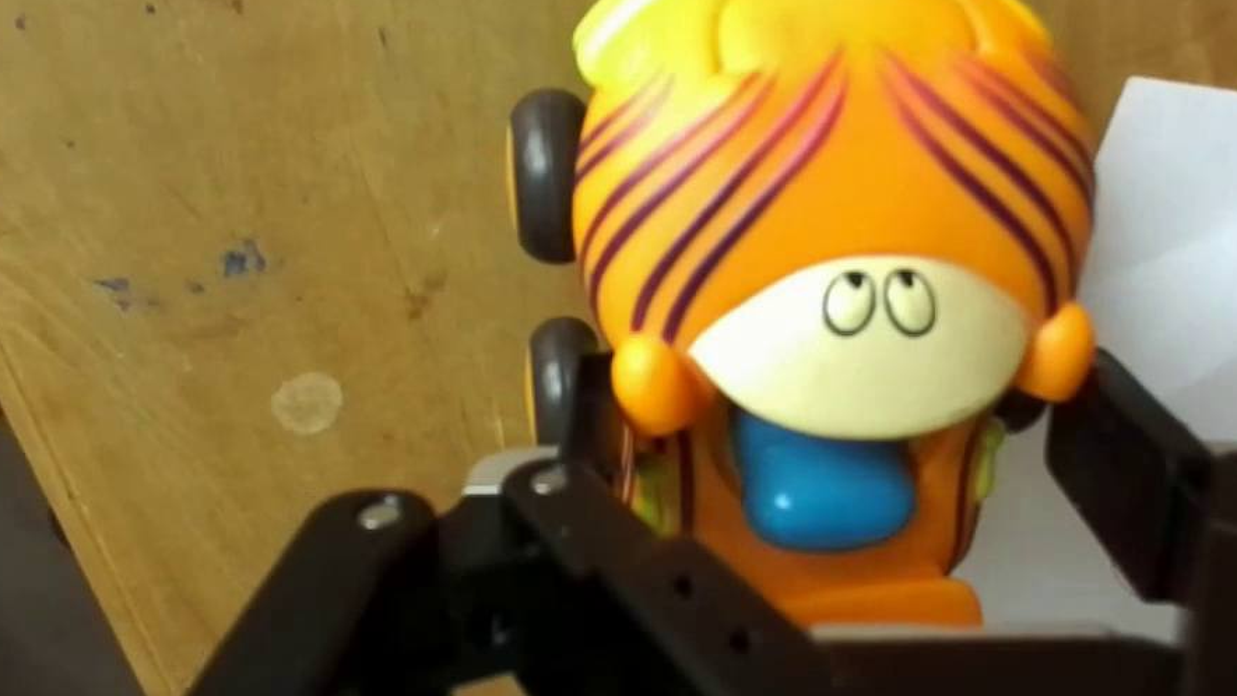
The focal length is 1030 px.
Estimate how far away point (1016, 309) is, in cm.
13.7
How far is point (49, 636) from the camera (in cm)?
124.4
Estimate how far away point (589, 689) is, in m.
0.10
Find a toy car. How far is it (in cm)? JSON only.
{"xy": [803, 190], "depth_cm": 13.0}
